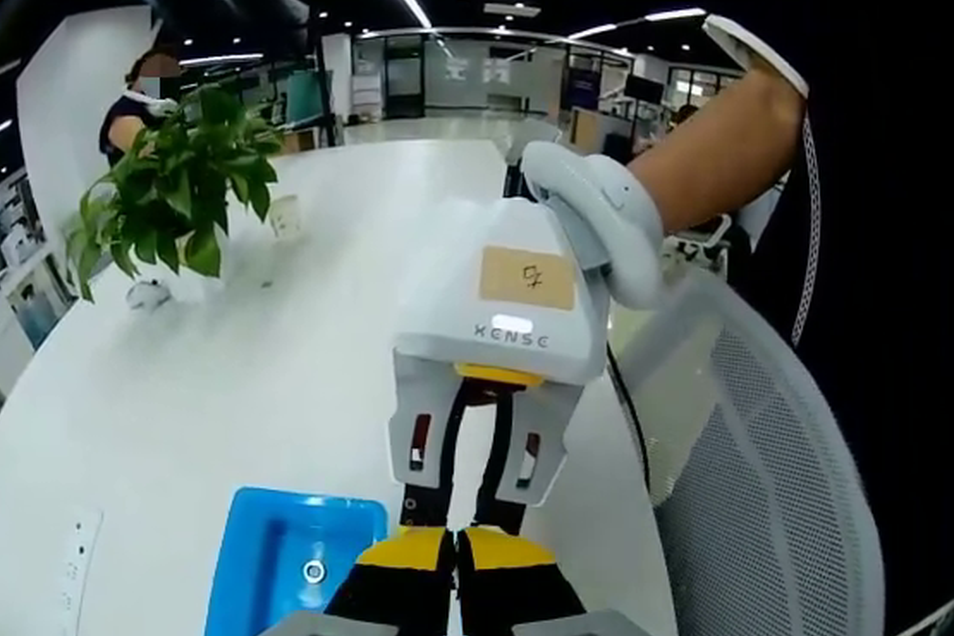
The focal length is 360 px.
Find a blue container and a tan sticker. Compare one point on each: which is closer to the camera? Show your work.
Blue container: pixel (286, 538), depth ≈ 25.4 cm
Tan sticker: pixel (526, 277), depth ≈ 9.3 cm
Depths: 9.3 < 25.4
Closer to the camera: tan sticker
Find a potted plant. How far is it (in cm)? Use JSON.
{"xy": [164, 208], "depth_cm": 33.5}
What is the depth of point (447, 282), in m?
0.095
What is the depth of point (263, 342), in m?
0.429
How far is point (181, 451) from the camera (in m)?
0.307
